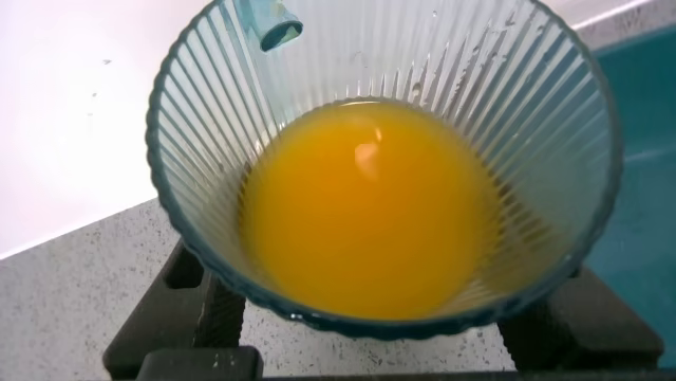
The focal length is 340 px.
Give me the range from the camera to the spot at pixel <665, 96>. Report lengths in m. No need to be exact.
Roughly 0.19 m.
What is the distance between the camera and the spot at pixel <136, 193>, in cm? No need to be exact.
Close to 37 cm.
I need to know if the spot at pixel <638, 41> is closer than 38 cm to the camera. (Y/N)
Y.
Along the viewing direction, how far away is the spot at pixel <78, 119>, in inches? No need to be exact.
Its depth is about 11 in.
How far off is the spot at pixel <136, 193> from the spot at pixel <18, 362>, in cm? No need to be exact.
About 21 cm apart.
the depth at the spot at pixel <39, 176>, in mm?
Roughly 328 mm.
